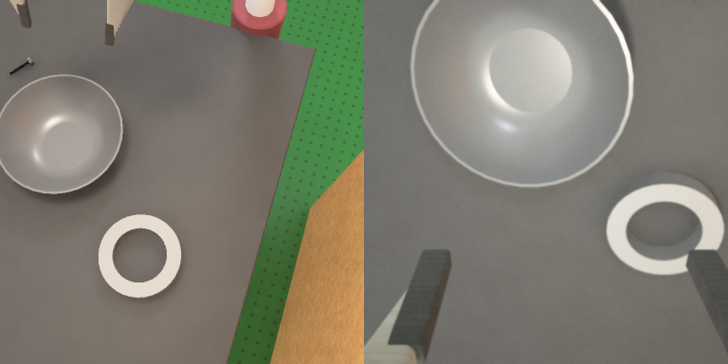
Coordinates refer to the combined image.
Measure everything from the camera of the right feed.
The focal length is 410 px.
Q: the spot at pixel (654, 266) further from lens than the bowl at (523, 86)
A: yes
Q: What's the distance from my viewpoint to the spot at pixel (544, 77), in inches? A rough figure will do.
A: That's 15 in.
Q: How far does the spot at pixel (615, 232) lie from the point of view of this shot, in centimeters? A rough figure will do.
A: 43 cm.
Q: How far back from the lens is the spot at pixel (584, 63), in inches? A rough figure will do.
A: Around 14 in.
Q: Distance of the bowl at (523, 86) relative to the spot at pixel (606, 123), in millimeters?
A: About 90 mm, straight-line.
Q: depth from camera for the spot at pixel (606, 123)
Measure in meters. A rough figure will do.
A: It's about 0.36 m away.
